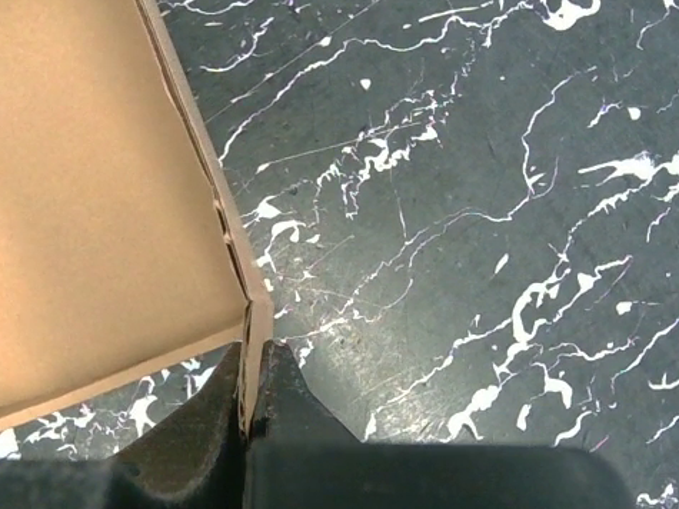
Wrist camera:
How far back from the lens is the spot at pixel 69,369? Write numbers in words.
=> twenty-six centimetres
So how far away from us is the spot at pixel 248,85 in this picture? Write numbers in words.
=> twenty-eight centimetres
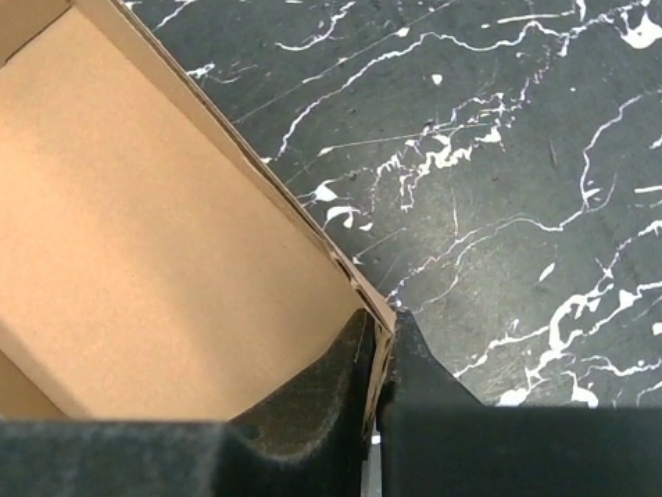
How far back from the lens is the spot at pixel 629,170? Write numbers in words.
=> twenty-six centimetres
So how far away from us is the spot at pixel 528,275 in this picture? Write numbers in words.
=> twenty-seven centimetres
